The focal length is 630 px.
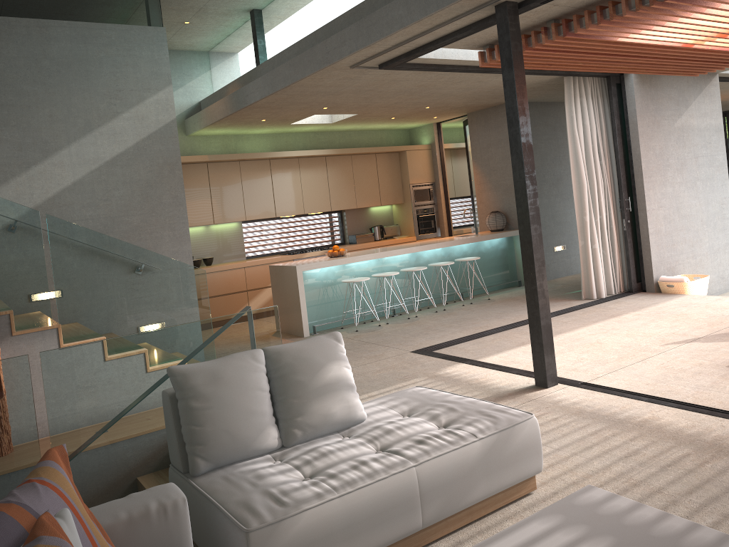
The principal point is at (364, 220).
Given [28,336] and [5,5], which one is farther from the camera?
[5,5]

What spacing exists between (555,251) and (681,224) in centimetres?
219

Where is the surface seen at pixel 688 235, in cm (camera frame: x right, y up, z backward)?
(454, -21, -882)

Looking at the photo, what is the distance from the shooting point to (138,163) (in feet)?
22.4

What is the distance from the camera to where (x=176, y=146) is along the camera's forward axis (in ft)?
23.2

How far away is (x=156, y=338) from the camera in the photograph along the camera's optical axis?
3.49 m

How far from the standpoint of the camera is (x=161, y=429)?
137 inches

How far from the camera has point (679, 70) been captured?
7624 mm

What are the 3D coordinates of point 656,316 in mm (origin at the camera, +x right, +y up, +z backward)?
(3203, -1053, -6912)

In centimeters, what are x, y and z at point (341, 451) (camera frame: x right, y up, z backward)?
(-11, -107, -293)

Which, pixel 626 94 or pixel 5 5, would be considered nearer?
pixel 5 5

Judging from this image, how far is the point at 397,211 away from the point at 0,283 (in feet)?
25.5

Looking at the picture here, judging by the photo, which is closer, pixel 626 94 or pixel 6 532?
pixel 6 532

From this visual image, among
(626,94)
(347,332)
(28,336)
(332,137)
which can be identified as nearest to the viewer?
(28,336)

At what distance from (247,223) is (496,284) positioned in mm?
4185

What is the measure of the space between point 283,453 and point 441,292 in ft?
21.2

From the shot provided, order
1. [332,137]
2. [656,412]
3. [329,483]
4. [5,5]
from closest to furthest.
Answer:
[329,483] < [656,412] < [5,5] < [332,137]

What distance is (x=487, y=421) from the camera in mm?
3102

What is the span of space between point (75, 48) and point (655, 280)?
755 cm

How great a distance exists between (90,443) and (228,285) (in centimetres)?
622

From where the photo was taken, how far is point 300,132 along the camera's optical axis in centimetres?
1096

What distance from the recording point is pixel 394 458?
2785 mm

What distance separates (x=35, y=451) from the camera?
10.3 ft
